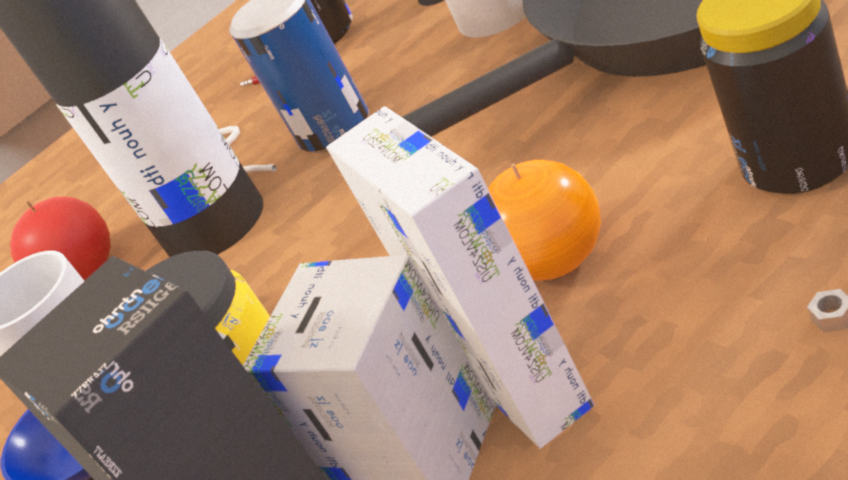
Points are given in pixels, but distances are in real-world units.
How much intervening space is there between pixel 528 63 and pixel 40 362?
0.429 meters

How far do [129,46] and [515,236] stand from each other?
0.315m

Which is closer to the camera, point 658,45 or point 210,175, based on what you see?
point 658,45

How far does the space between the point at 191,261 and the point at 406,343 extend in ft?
0.567

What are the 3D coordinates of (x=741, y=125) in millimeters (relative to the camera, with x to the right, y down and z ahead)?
(179, -64, 651)

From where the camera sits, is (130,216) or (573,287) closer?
(573,287)

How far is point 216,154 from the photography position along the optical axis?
2.837ft

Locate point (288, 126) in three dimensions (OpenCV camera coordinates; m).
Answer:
(-0.109, -0.091, 0.931)

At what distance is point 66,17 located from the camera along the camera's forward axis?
76.6 centimetres

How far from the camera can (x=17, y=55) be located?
322.6 centimetres

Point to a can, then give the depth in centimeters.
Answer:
[299,70], 88.6 centimeters

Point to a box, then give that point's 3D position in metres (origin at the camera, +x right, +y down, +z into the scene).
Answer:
[371, 373], at (-0.025, 0.062, 0.540)

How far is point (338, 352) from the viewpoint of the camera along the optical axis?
0.542 metres

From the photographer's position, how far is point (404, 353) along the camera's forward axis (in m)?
0.567

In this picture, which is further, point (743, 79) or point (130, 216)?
point (130, 216)

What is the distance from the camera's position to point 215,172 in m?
0.864

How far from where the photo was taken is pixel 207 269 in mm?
665

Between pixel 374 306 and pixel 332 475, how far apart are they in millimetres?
106

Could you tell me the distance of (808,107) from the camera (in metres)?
0.629
